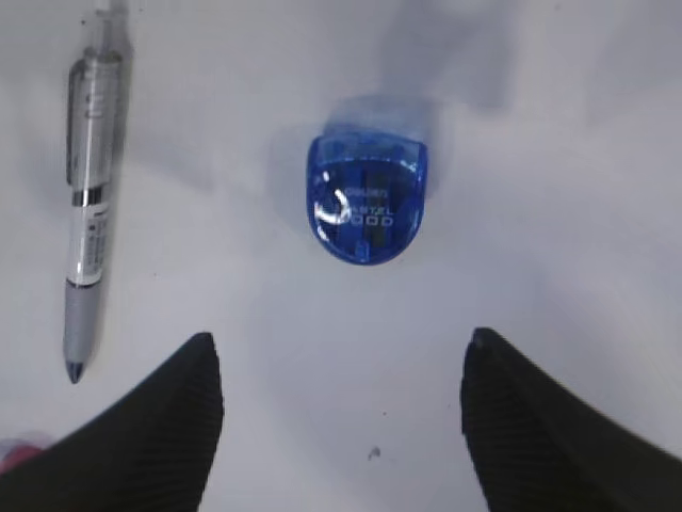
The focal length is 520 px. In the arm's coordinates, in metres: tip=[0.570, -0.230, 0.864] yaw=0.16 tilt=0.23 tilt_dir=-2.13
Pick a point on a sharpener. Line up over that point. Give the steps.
Sharpener: pixel (368, 211)
Going straight down, the gripper lands at: (358, 233)
Gap right in the picture ~ 0.003 m
Gap up in the picture ~ 0.009 m
Picture right, in the arm's axes = (cos(yaw), sin(yaw)) = (cos(0.16), sin(0.16)) = (0.987, 0.159)
Picture up, in the arm's axes = (-sin(yaw), cos(yaw)) = (-0.159, 0.987)
Move = gap right * picture right + gap up * picture up = 0.003 * (0.987, 0.159) + 0.009 * (-0.159, 0.987) = (0.002, 0.009) m
Target = tip + move = (0.570, -0.230) + (0.002, 0.009) = (0.572, -0.221) m
Length of the move = sqrt(0.002**2 + 0.009**2) = 0.009 m
Lined up already (within 0.02 m)? 0.009 < 0.02, so yes
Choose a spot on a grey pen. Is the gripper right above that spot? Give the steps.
Grey pen: pixel (91, 203)
Going straight down, the gripper lands at: (358, 233)
Gap right in the picture ~ -0.092 m
Gap up in the picture ~ -0.002 m
Picture right, in the arm's axes = (cos(yaw), sin(yaw)) = (cos(0.16), sin(0.16)) = (0.987, 0.159)
Picture up, in the arm's axes = (-sin(yaw), cos(yaw)) = (-0.159, 0.987)
Move = gap right * picture right + gap up * picture up = -0.092 * (0.987, 0.159) + (-0.002) * (-0.159, 0.987) = (-0.090, -0.017) m
Target = tip + move = (0.570, -0.230) + (-0.090, -0.017) = (0.480, -0.247) m
Length of the move = sqrt((-0.090)**2 + (-0.017)**2) = 0.092 m
Lined up (within 0.02 m)? 0.092 >= 0.02, so no
